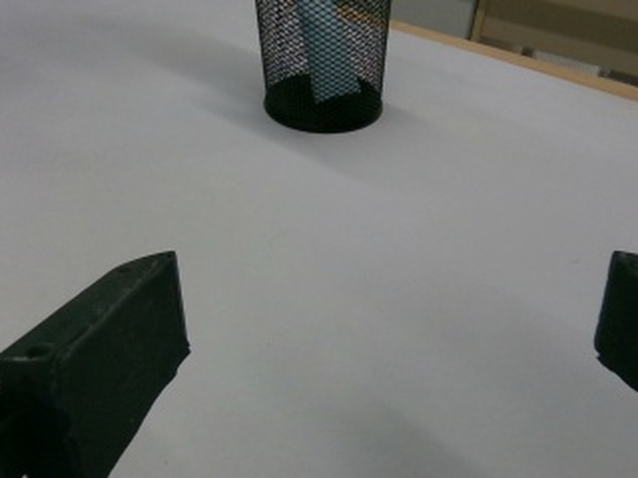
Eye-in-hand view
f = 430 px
Q: What's the distance to the surface at (549, 232) from the camera position in cm? No need to be exact. Just the number.
A: 21
Q: If you measured from the camera, would the blue handle located at (321, 46) or the surface at (130, 98) be closer?
A: blue handle located at (321, 46)
Q: For my depth test, please say which of the surface at (212, 182) and the surface at (481, 267) is the farther object.
A: surface at (212, 182)
Q: Depth estimate for the surface at (627, 245), please. Report lengths in cm. No need to be exact. Just the number.
A: 21
Q: Is the surface at (260, 234) in excess of 10cm from the lens? Reply YES or NO.
A: YES.
Q: For this image, is the surface at (286, 130) less than 63cm away from the camera? Reply YES or NO.
A: YES.
